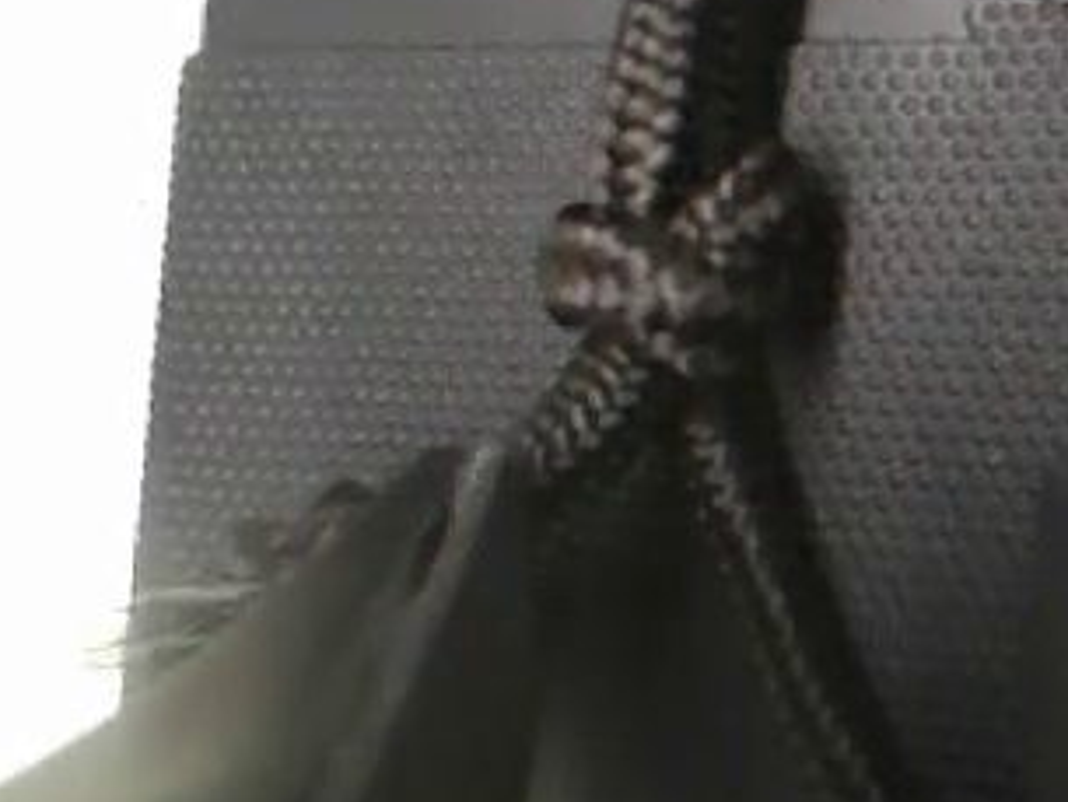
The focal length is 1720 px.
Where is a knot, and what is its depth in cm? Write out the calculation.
Pixel: (695, 285)
Endpoints: (560, 321), (816, 238)
Size in pixels = √((816 − 560)² + (321 − 238)²) = 269 px
Real size ≈ 2.0 cm
Distance from the camera = focal length × real size / size in pixels = 1720 × 2.0 / 269 = 12.8 cm
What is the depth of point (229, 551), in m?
0.147
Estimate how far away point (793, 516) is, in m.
0.129
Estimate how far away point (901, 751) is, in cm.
12.6
